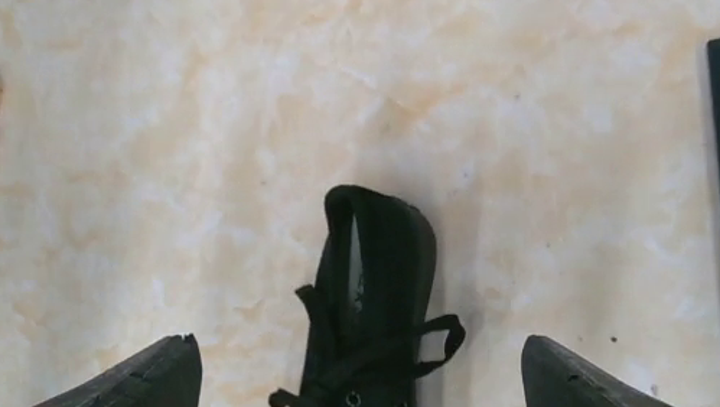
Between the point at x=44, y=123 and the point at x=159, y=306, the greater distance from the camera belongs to the point at x=44, y=123.
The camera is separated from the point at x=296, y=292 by 15.2 inches.
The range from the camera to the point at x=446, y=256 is 14.9 inches.
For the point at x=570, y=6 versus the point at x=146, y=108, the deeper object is the point at x=146, y=108.
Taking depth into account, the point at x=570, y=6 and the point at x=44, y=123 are 18.8 inches apart.
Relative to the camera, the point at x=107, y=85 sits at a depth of 22.1 inches.
